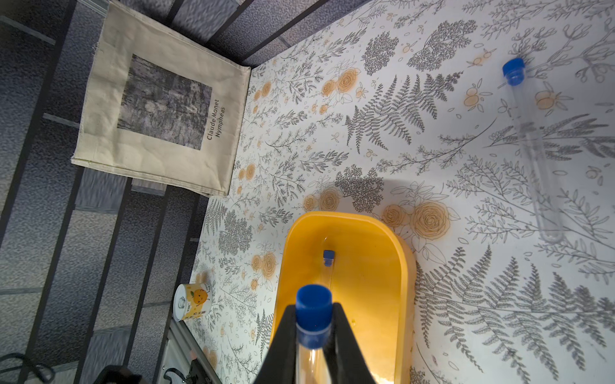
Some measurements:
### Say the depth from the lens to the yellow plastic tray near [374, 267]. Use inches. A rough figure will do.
Approximately 11 inches

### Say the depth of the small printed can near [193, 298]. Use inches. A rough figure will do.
Approximately 20 inches

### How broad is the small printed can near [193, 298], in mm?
Approximately 88 millimeters

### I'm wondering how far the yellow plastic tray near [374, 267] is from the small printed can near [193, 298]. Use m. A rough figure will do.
Approximately 0.44 meters

